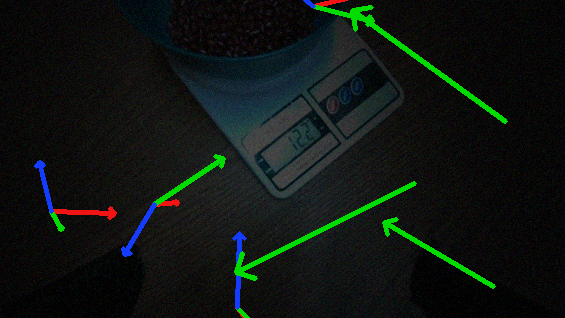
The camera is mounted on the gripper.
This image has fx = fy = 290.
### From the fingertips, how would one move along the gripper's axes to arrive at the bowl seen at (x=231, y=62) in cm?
left 3.0cm, up 4.9cm and forward 10.7cm

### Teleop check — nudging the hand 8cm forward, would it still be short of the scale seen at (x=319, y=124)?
yep

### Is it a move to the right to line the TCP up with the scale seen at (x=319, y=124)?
yep

